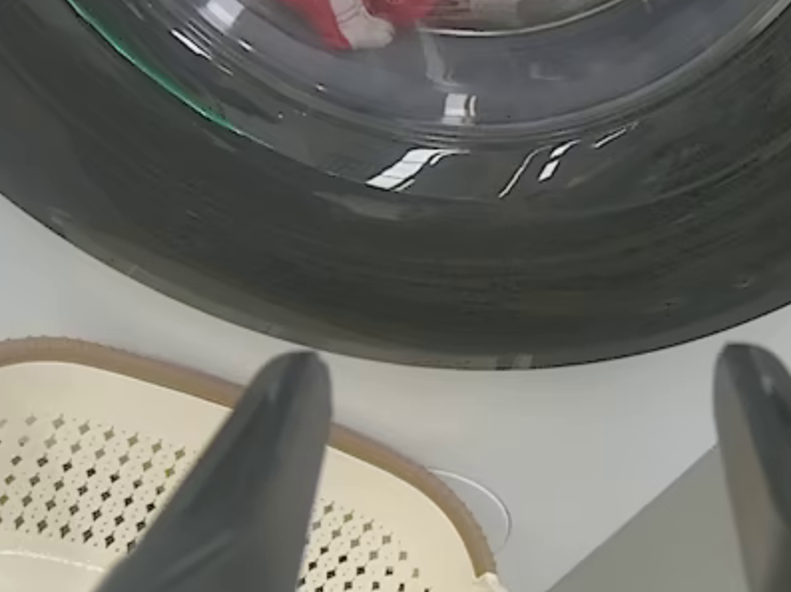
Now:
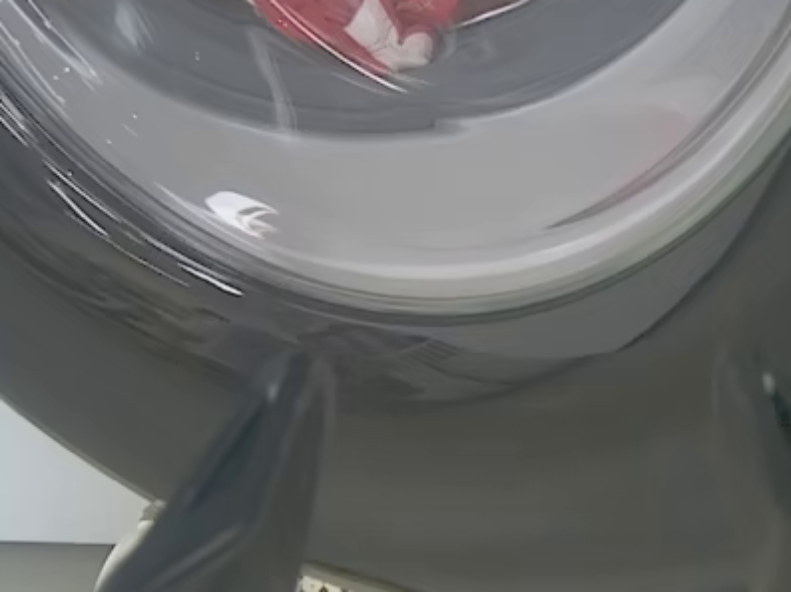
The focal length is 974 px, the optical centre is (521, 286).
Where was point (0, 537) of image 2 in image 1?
out of view
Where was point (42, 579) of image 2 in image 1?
out of view
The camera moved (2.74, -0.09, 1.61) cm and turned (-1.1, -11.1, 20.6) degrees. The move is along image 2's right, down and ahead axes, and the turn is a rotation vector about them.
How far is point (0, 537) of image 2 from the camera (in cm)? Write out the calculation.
Same point in image 1: out of view, so can't triangulate
Depth by eye ≈ 52.0 cm
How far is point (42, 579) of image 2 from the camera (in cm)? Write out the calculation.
Same point in image 1: out of view, so can't triangulate
Depth by eye ≈ 51.3 cm
